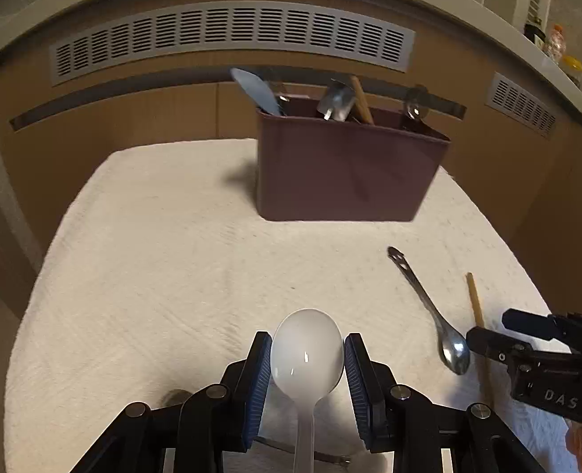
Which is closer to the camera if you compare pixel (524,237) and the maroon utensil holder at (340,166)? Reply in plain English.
The maroon utensil holder at (340,166) is closer to the camera.
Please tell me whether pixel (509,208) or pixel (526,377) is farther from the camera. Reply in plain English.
I think pixel (509,208).
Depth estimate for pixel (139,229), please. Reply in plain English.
Roughly 23.8 centimeters from the viewpoint.
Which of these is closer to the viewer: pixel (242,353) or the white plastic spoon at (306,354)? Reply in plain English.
The nearer one is the white plastic spoon at (306,354).
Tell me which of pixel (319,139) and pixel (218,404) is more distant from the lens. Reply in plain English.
Pixel (319,139) is deeper.
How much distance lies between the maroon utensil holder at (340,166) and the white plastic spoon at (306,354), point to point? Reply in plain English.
They're about 16.6 centimeters apart.
